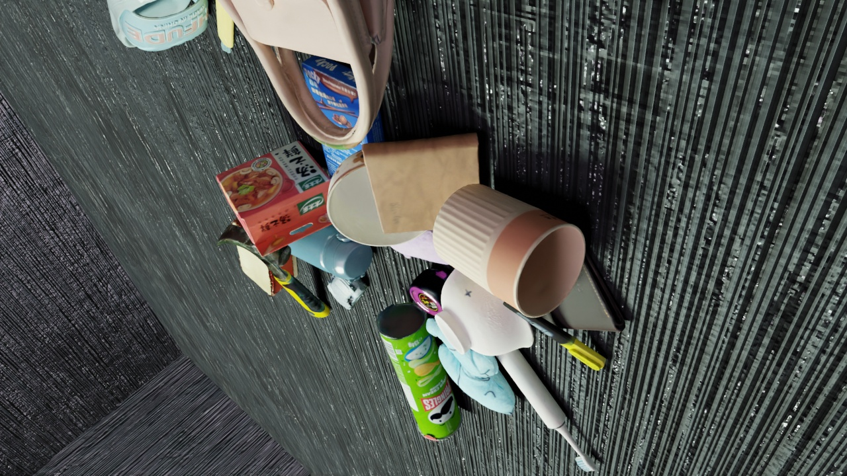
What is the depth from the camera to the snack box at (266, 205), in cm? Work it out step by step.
Edges: (236, 217), (327, 174)
Actual size across the line of sight ≈ 12.0 cm
Size in pixels = sqrt((327 - 236)^2 + (217 - 174)^2) = 101 px
Focal length ≈ 610 px
Distance = focal length * actual size / size in pixels = 610 * 12.0 / 101 = 72.5 cm
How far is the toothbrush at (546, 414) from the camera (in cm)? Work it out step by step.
Edges: (507, 353), (593, 471)
Actual size across the line of sight ≈ 17.3 cm
Size in pixels = sqrt((593 - 507)^2 + (471 - 353)^2) = 146 px
Distance = focal length * actual size / size in pixels = 610 * 17.3 / 146 = 72.3 cm
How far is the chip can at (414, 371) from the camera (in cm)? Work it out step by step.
Edges: (393, 304), (448, 437)
Actual size across the line of sight ≈ 20.5 cm
Size in pixels = sqrt((448 - 393)^2 + (437 - 304)^2) = 144 px
Distance = focal length * actual size / size in pixels = 610 * 20.5 / 144 = 86.8 cm
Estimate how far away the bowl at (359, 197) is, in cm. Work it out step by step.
Edges: (346, 158), (407, 241)
Actual size across the line of sight ≈ 10.3 cm
Size in pixels = sqrt((407 - 346)^2 + (241 - 158)^2) = 103 px
Distance = focal length * actual size / size in pixels = 610 * 10.3 / 103 = 61.0 cm
